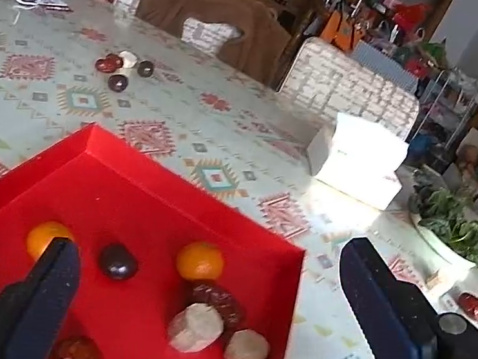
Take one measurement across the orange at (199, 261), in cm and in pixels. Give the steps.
True size: about 3.6 cm
Edge pixels: (176, 261), (223, 261)
Apparent size = 223 - 176 = 47 px
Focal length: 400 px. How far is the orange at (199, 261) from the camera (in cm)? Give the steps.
Distance = focal length * true size / apparent size = 400 * 3.6 / 47 = 30.6 cm
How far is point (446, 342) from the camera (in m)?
0.07
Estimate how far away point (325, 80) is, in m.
1.04
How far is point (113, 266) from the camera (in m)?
0.26
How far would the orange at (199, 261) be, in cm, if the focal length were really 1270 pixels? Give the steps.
Distance = focal length * true size / apparent size = 1270 * 3.6 / 47 = 97.3 cm
